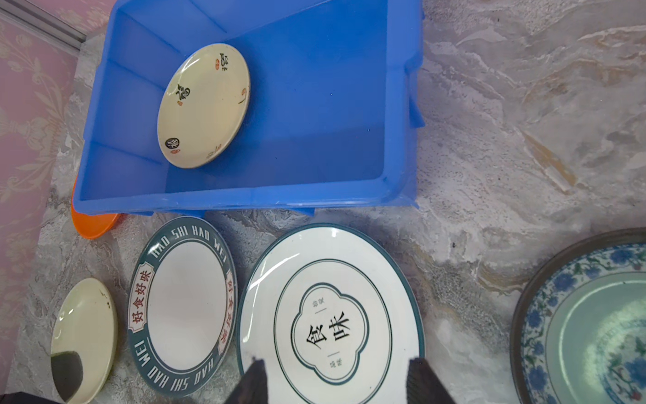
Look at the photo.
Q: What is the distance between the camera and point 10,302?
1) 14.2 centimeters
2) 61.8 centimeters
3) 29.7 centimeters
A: 2) 61.8 centimeters
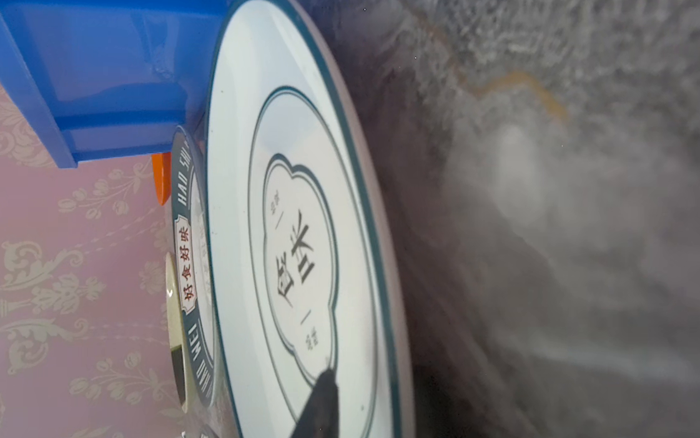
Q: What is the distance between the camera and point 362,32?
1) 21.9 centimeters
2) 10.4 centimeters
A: 2) 10.4 centimeters
